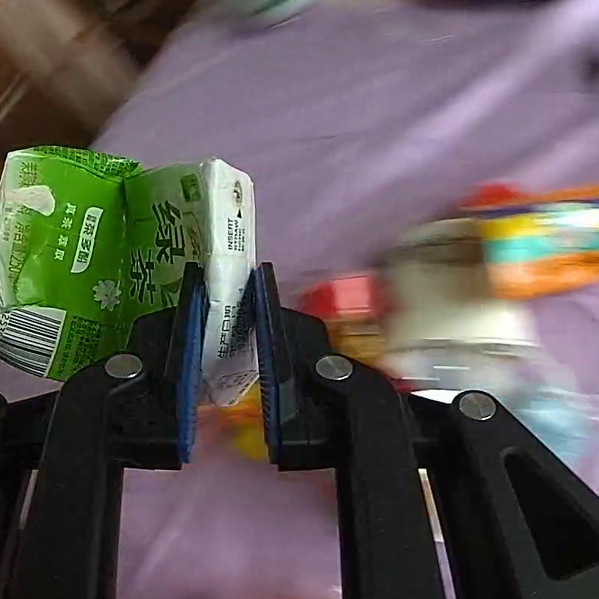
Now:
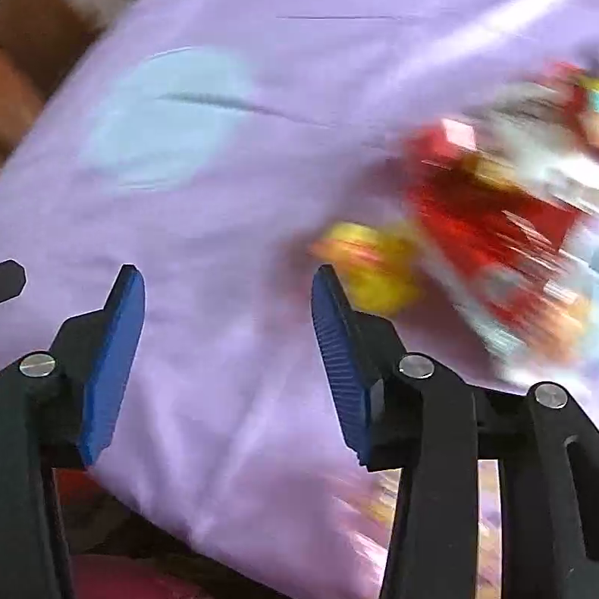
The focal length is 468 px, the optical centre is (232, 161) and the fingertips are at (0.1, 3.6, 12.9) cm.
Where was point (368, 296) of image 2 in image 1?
[251, 448]
